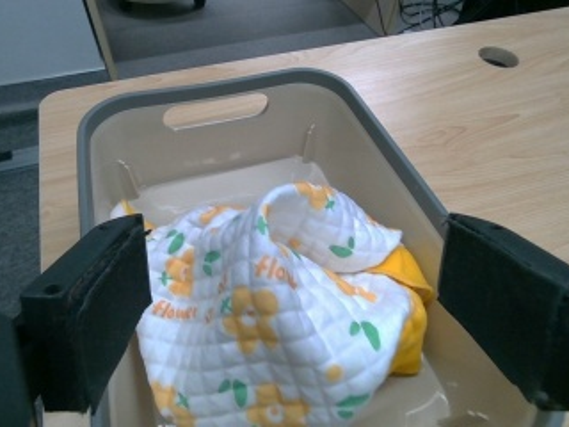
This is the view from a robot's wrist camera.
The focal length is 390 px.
Tell me the distance from the camera to the crumpled quilted cloth near (269, 301).
1) 0.155 m
2) 0.096 m
3) 0.059 m
1
I want to know how far the bin near (374, 134) is from the camera.
1) 0.574 m
2) 0.269 m
2
The point at (120, 52) from the bin near (374, 134), distance?
1) 0.973 m
2) 2.343 m
3) 1.510 m
3
Now determine: the point at (237, 401) or the point at (120, 52), which is farther from the camera?
1) the point at (237, 401)
2) the point at (120, 52)
2
Please tell me the depth of the point at (324, 408) as seen from the camera.
1) 0.514 m
2) 0.289 m
3) 0.163 m
3
in the picture how much farther away the point at (544, 146) is than the point at (141, 102)
1) 0.139 m
2) 0.071 m
1
Estimate the distance that separates the crumpled quilted cloth near (269, 301) and the point at (237, 401).
1) 0.053 m
2) 0.081 m
3) 0.123 m
1
camera to the point at (400, 317) distance pls
1) 0.375 m
2) 0.175 m
3) 0.803 m
4) 1.721 m
2
